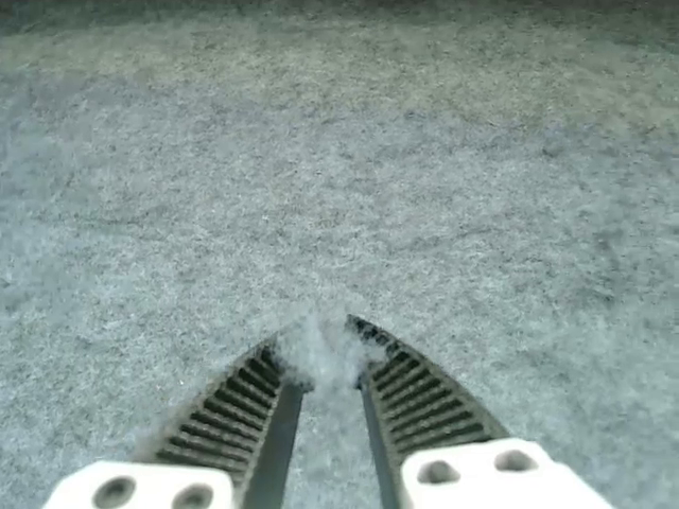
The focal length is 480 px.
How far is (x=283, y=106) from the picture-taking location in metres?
0.275

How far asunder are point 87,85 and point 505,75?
25.1 cm

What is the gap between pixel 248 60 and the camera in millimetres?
298

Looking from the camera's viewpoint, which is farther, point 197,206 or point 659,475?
point 197,206

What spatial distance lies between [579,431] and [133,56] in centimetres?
31.9

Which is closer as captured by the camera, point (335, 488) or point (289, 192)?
point (335, 488)

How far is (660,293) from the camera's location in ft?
0.669

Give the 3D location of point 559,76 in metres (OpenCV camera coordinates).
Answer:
(0.127, -0.103, 0.277)

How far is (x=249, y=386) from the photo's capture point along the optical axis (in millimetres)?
104

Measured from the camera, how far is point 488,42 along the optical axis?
297 millimetres

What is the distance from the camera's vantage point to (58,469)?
0.584 feet

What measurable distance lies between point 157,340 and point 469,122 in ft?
0.633

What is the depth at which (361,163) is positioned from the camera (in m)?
0.250

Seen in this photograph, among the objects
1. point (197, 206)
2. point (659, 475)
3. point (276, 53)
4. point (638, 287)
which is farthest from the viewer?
point (276, 53)

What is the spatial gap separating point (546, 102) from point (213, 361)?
0.222 meters

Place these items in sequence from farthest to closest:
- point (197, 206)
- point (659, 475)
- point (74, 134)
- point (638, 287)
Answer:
point (74, 134) > point (197, 206) > point (638, 287) > point (659, 475)

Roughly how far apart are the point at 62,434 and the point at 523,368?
181mm

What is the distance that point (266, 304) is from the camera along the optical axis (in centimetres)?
20.9

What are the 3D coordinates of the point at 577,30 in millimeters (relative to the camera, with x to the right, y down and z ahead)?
(148, -140, 298)

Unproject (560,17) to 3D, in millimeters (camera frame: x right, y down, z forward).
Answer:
(141, -152, 306)

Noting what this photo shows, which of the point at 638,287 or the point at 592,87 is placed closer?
the point at 638,287

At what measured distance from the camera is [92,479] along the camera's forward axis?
7.3 cm

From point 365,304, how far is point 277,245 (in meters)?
0.052
